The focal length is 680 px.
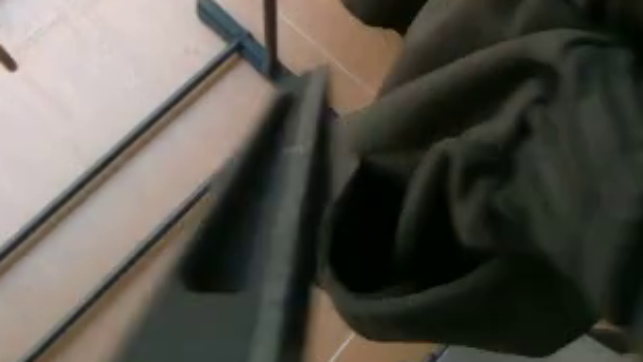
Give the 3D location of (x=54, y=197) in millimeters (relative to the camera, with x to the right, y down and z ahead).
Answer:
(-454, 25, 1239)

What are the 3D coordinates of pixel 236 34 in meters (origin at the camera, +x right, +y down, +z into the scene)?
(-0.157, -0.282, 1.296)

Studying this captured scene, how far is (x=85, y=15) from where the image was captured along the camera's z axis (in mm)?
1328

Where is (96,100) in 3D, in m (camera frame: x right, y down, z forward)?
(-0.407, -0.151, 1.288)

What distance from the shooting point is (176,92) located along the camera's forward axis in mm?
1282

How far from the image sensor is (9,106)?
1.282m

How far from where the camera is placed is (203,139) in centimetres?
127.0

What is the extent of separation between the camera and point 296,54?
4.302 feet

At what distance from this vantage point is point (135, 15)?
4.363 ft

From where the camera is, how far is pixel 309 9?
133.7 centimetres

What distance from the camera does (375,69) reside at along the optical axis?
51.40 inches

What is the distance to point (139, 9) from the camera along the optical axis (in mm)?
1334
